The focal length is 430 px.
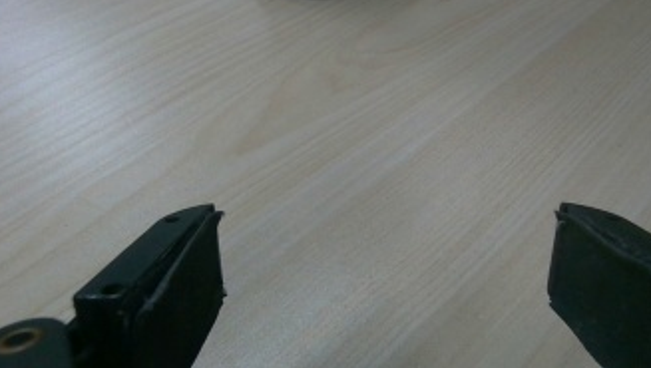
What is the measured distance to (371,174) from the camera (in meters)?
0.173

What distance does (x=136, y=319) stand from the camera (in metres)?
0.065

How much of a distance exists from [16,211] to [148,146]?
2.21 inches

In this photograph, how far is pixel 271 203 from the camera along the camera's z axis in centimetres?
17.0

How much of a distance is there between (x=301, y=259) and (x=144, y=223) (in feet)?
0.212

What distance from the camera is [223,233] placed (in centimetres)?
16.5

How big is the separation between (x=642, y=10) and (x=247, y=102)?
0.687 feet

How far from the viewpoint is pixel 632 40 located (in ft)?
0.672

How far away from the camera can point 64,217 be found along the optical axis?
0.177 meters

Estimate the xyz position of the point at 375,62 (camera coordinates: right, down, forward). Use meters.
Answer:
(0.025, -0.060, 0.214)

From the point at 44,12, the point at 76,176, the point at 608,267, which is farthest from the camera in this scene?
the point at 44,12

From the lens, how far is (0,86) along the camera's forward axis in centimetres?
23.1

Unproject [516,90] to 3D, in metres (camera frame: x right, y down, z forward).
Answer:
(0.087, -0.043, 0.193)

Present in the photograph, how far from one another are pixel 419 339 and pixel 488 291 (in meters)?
0.029

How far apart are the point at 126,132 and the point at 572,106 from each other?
7.86 inches

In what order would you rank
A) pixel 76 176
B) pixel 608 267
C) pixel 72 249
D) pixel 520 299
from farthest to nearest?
pixel 76 176
pixel 72 249
pixel 520 299
pixel 608 267

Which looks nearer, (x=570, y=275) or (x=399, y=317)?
(x=570, y=275)

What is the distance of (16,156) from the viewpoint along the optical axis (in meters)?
0.200

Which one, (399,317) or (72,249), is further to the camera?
(72,249)

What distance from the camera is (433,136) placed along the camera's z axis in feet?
0.597

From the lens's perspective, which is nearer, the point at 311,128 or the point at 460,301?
the point at 460,301

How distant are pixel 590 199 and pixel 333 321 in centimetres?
10.5

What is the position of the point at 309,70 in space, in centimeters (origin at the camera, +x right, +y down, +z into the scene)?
(-0.7, -5.6, 21.5)
